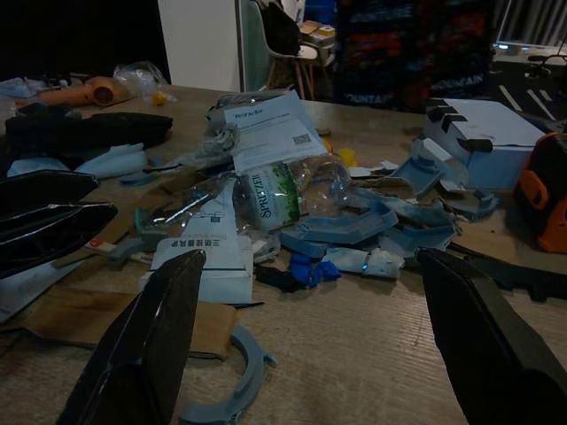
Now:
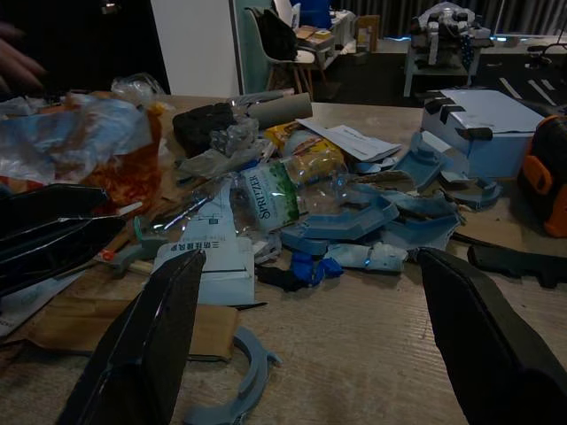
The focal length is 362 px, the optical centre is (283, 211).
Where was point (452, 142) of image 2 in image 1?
[452, 151]
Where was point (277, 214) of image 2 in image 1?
[278, 214]
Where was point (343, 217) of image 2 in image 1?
[342, 221]
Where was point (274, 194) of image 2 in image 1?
[275, 194]
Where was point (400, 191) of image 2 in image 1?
[399, 198]
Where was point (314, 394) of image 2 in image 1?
[308, 396]
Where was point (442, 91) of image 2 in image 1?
[445, 99]
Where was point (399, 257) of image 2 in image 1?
[395, 264]
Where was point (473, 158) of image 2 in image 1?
[472, 169]
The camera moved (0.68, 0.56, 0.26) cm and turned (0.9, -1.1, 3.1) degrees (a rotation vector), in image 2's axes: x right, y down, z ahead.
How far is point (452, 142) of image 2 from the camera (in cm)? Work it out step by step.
Match in image 1: (452, 151)
Lens distortion: small
With the camera's turn undone = (452, 151) rotated by (-0.9, 1.1, -3.1) degrees = (457, 147)
Shift in x = 457 - 452 = 5 px, too small to triangulate
Depth by eye ~ 41.2 cm
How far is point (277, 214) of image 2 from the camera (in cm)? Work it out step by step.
Match in image 1: (278, 214)
Lens distortion: small
With the camera's turn undone = (278, 214) rotated by (-0.9, 1.1, -3.1) degrees = (285, 220)
Shift in x = 285 - 277 = 8 px, too small to triangulate
Depth by eye ~ 31.8 cm
